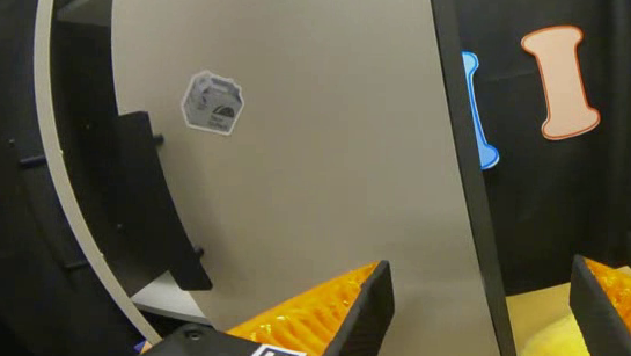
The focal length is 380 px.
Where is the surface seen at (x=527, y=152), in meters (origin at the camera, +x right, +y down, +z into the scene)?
(0.479, -0.057, 0.740)

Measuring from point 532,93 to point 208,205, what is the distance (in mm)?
753

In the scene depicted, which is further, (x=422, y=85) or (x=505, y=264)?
(x=505, y=264)

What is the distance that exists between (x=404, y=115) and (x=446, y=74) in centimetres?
4.4

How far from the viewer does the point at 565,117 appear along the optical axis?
2.310 ft

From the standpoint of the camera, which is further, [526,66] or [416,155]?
[526,66]

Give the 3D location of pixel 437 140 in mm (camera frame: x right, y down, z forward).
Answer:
(85, -29, 247)

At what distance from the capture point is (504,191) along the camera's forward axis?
769mm

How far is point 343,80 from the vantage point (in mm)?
239

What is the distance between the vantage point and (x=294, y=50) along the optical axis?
235 mm

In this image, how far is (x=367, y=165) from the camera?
25.6cm

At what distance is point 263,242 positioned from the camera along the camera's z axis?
0.907 ft

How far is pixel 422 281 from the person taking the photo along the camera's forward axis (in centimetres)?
28.2

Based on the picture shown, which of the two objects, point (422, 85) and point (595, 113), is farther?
point (595, 113)

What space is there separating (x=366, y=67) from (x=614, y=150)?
2.740 feet

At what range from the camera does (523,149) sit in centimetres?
73.9

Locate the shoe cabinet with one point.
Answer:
(85,33)

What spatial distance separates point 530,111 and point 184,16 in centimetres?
76.4
